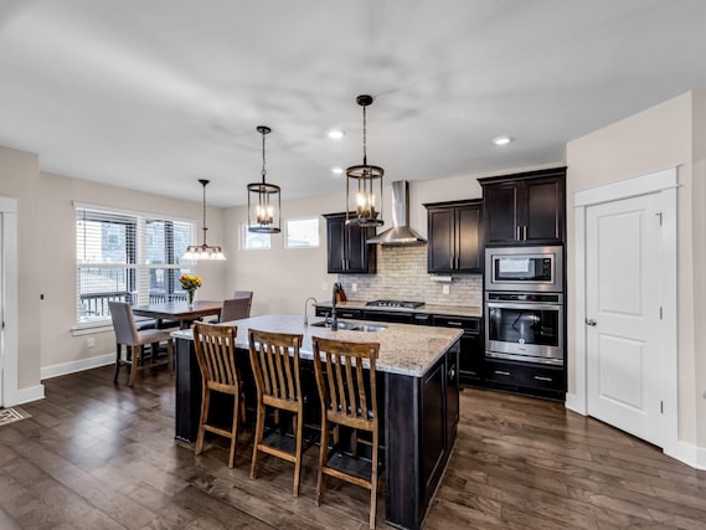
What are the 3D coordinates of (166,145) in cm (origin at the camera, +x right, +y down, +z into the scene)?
(-194, -125, 364)

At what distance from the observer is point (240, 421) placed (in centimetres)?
282

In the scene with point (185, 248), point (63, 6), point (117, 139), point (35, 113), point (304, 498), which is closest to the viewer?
point (63, 6)

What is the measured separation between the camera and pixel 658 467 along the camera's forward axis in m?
2.36

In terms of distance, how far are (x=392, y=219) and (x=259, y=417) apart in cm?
352

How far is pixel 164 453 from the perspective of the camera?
2725mm

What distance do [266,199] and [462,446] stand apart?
106 inches

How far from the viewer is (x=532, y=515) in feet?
6.35

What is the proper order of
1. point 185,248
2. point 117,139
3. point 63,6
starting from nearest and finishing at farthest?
point 63,6, point 117,139, point 185,248

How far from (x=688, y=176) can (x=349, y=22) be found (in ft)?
8.82

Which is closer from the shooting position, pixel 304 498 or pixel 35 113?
pixel 304 498

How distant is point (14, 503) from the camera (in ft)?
7.25

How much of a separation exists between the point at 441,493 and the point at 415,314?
2.31m

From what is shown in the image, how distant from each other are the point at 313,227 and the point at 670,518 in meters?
5.38

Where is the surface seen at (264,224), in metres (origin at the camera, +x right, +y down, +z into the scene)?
(-0.78, -0.37, 3.06)

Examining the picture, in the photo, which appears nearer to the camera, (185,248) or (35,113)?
(35,113)

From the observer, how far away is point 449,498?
6.96 ft

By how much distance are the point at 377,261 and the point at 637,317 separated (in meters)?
3.33

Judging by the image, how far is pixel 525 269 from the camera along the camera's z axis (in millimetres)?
3666

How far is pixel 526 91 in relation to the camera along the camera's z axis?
2.42 metres

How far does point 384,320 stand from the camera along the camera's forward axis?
4.55 m

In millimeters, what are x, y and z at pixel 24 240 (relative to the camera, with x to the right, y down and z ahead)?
(-3594, -273, 3881)
